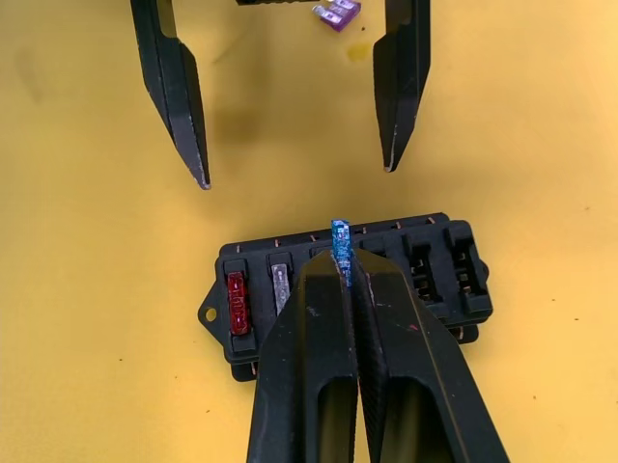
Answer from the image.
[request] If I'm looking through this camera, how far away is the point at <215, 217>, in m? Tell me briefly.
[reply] The point at <215, 217> is at a depth of 0.16 metres.
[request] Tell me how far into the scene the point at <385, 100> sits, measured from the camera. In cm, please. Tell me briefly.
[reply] Relative to the camera, the point at <385, 100> sits at a depth of 15 centimetres.
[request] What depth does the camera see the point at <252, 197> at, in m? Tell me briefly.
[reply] The range from the camera to the point at <252, 197> is 0.17 metres.
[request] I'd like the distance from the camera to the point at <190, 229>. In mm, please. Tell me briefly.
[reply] In this image, the depth of the point at <190, 229> is roughly 161 millimetres.
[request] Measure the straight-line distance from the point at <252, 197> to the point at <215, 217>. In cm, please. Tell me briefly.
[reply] The Euclidean distance from the point at <252, 197> to the point at <215, 217> measures 2 centimetres.
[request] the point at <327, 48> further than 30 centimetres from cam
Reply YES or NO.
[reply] NO
